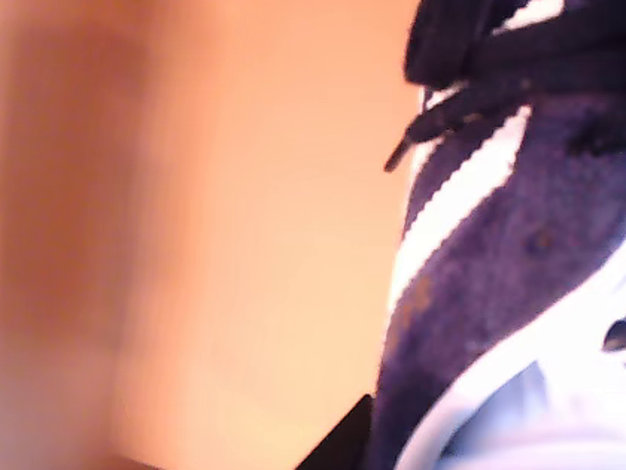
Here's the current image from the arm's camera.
- If I'm looking through this camera, how far away is the surface at x=422, y=300? Write numbers in words.
- eight centimetres
- What depth would a depth sensor at the camera report for the surface at x=264, y=106? Write numbers in words.
- thirty-seven centimetres
- Judging by depth only, is the surface at x=503, y=279 nearer to the viewer than the surface at x=313, y=67? Answer yes or no.
- yes
- What is the depth value of the surface at x=483, y=333? Write numbers in words.
- seven centimetres
